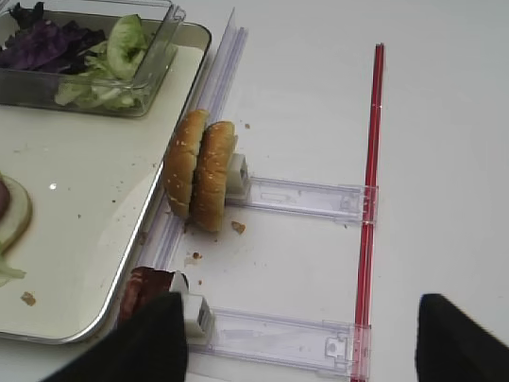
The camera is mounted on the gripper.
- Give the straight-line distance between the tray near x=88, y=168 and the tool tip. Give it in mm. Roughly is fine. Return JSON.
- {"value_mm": 372}
